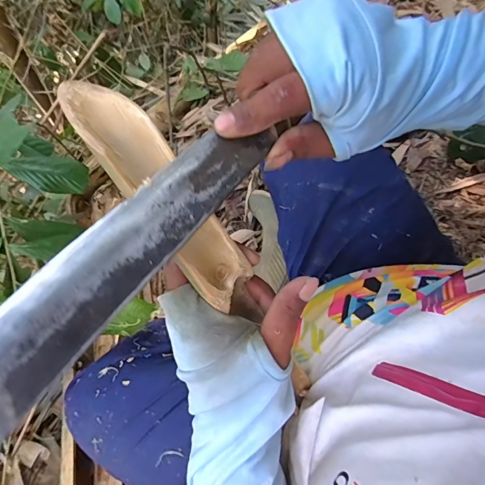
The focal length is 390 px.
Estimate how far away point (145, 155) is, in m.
0.210
